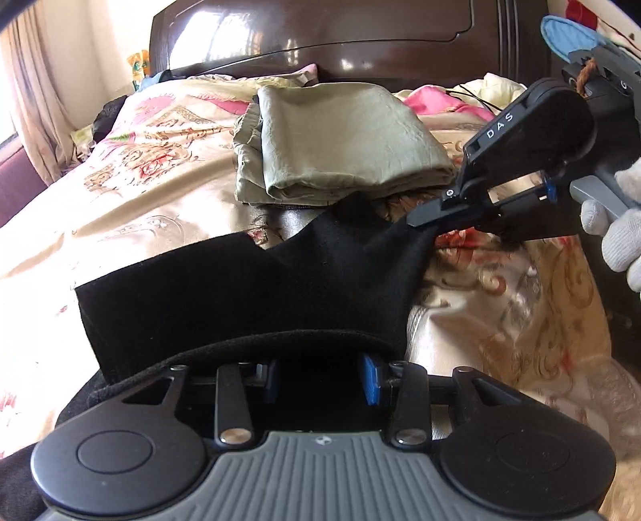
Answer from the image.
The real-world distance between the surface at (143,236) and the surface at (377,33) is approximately 710mm.
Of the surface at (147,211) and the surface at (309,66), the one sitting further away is the surface at (309,66).
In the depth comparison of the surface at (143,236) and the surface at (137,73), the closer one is the surface at (143,236).
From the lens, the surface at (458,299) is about 154mm away.
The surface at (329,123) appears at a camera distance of 290mm.
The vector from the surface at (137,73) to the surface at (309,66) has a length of 1224mm.
